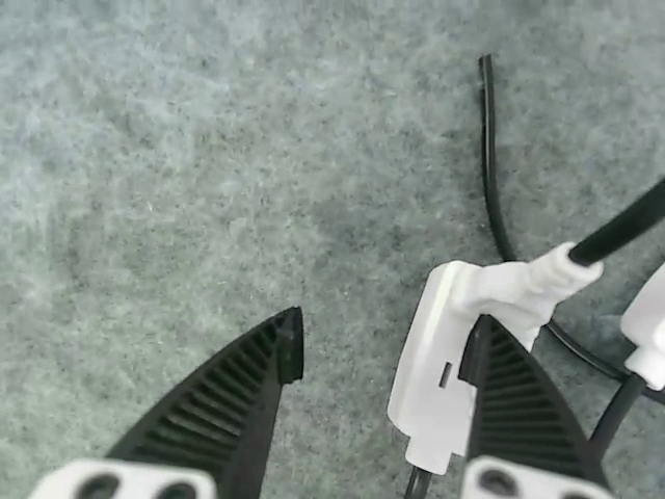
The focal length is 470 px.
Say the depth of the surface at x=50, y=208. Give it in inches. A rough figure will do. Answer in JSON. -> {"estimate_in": 6}
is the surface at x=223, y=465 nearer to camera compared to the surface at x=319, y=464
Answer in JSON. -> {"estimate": true}
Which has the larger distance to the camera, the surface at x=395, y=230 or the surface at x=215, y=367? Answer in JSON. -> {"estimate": "surface at x=395, y=230"}
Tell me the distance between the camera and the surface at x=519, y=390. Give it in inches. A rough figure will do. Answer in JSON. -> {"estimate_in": 4}
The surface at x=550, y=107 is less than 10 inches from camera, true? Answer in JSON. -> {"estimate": true}
